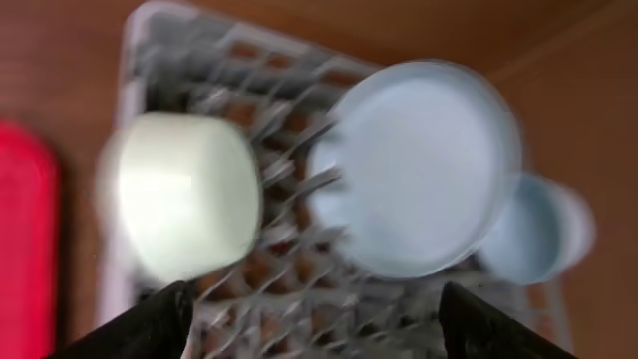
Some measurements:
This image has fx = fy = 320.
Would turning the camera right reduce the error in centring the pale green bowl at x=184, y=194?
no

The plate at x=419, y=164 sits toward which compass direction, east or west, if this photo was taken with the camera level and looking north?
east

